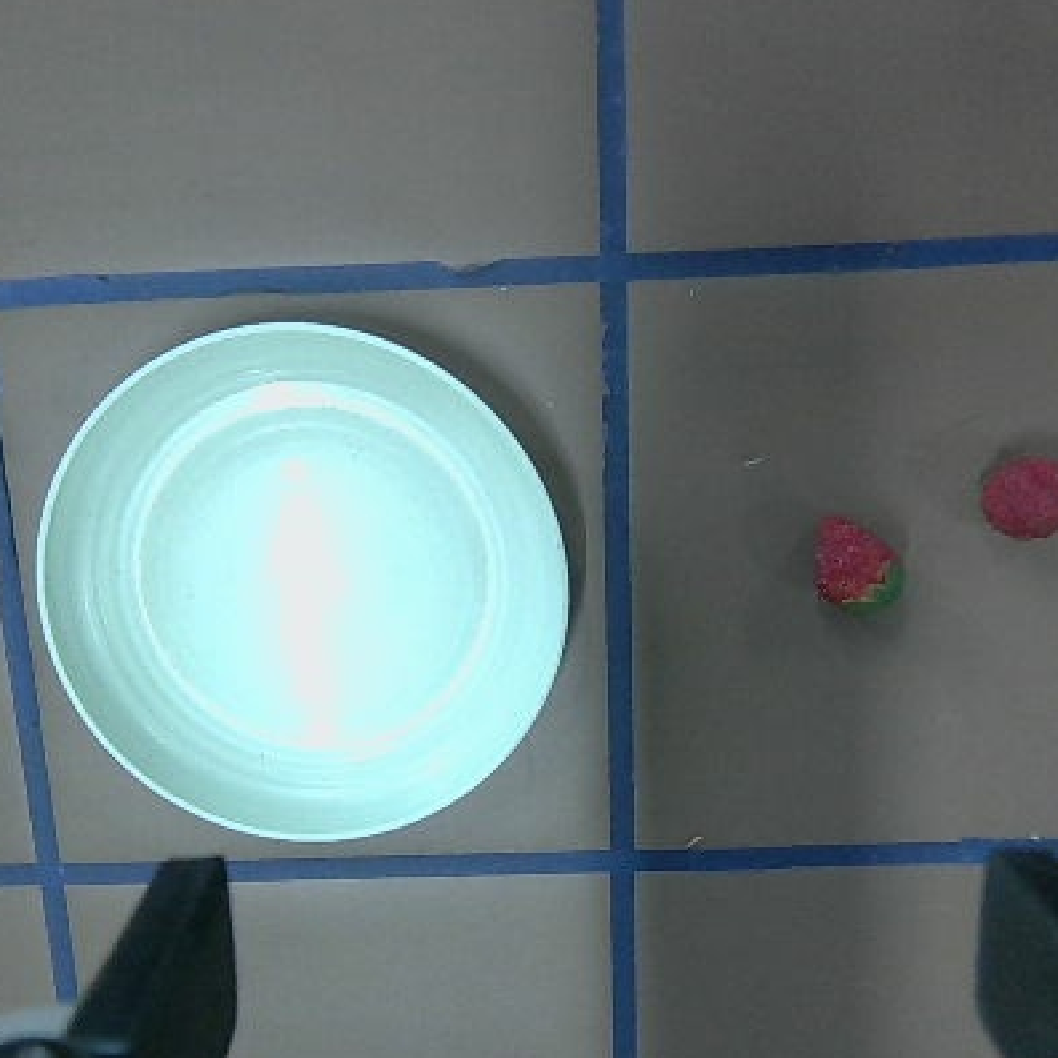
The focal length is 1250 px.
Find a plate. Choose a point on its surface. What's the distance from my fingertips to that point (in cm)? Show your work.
Where the fingertips would meet: at (604, 880), depth ≈ 15.9 cm
Plate: at (307, 579), depth ≈ 47.7 cm
Forward = object depth − fingertip depth = 47.7 − 15.9 = 31.8 cm
Right of the fingertips ≈ -9.0 cm
Down from the fingertips ≈ -3.8 cm
Straight-line distance = √(forward² + right² + down²) = √(31.8² + (-9.0)² + (-3.8)²) = 33.3 cm
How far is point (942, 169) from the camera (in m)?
0.441
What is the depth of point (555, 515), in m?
0.476
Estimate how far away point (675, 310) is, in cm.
45.6
